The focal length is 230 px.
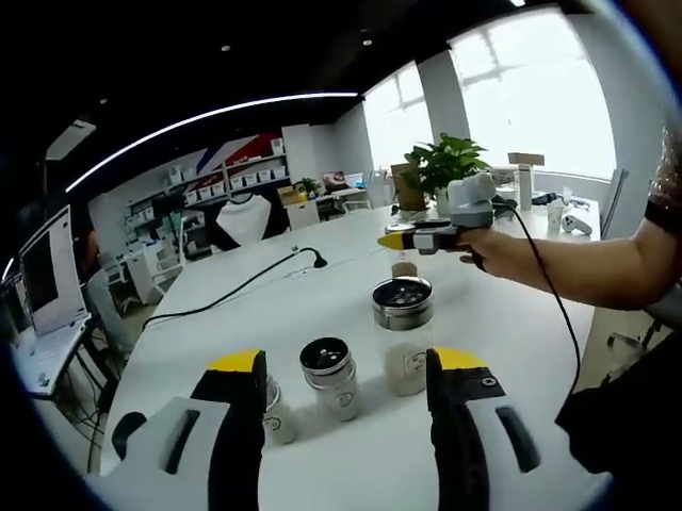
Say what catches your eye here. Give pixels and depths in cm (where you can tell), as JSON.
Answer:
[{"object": "potted plant", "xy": [442, 165], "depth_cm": 82.7}, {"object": "small metal-lidded bottle", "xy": [327, 376], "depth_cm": 16.2}, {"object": "black cable", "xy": [244, 283]}, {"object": "white table", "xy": [512, 319], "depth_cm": 26.1}, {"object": "dark lid", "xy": [403, 301], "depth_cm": 17.3}]

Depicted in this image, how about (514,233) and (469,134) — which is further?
(469,134)

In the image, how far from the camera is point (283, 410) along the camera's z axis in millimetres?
160

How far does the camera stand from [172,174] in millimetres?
3645

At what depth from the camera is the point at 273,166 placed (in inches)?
185.68

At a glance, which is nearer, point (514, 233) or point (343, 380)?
point (343, 380)

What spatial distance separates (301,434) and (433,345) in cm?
19.9

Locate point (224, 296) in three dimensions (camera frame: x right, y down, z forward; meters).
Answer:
(-0.308, 0.106, 0.492)

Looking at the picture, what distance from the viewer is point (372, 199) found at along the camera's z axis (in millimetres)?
1785

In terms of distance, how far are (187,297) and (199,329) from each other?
0.783 feet

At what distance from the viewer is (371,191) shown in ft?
5.816

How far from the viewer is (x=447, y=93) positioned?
2079 mm

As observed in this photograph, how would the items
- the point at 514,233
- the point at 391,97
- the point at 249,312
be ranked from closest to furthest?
the point at 249,312 → the point at 514,233 → the point at 391,97

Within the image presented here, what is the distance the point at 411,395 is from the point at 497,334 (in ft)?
0.496

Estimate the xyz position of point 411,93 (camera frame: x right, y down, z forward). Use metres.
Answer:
(0.965, -2.433, 2.649)

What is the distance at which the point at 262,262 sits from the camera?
742 mm

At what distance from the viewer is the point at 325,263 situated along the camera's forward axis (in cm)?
60.9

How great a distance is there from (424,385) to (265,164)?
5343 millimetres
